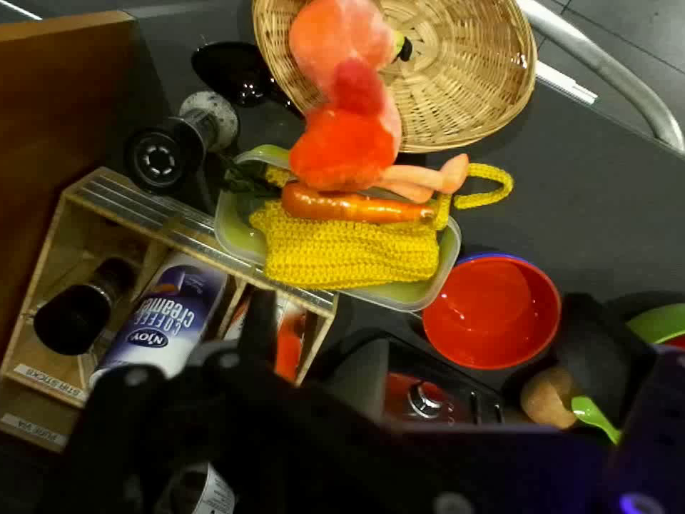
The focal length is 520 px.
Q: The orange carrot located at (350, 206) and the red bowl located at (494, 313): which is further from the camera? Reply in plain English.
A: Looking at the orange carrot located at (350, 206) and the red bowl located at (494, 313), the one further back is the red bowl.
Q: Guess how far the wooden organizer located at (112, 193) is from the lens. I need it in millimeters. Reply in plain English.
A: The wooden organizer located at (112, 193) has a depth from the camera of 543 mm.
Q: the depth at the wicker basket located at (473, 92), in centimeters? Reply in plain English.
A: The z-distance from the camera to the wicker basket located at (473, 92) is 47.2 cm.
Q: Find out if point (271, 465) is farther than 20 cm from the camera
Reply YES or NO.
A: NO.
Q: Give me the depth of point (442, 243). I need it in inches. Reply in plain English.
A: Point (442, 243) appears at a camera distance of 20.9 in.
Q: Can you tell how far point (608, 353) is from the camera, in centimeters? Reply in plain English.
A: Point (608, 353) lies at roughly 13.6 cm from the camera.
